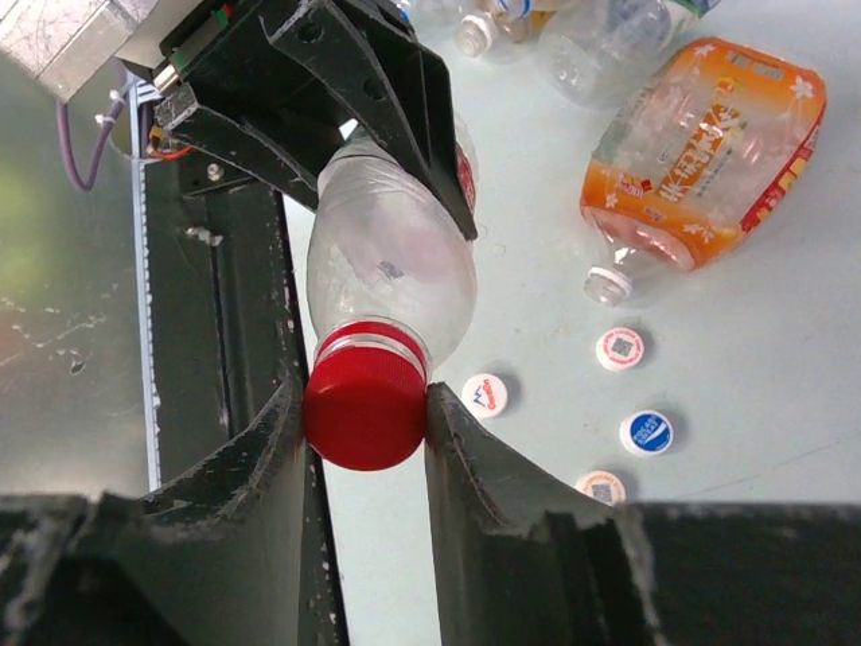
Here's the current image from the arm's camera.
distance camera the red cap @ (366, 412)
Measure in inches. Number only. 5.2
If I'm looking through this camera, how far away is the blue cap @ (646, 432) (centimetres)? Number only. 37.2
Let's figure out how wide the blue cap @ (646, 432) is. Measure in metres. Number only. 0.033
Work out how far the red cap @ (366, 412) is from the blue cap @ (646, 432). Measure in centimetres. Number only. 30.3
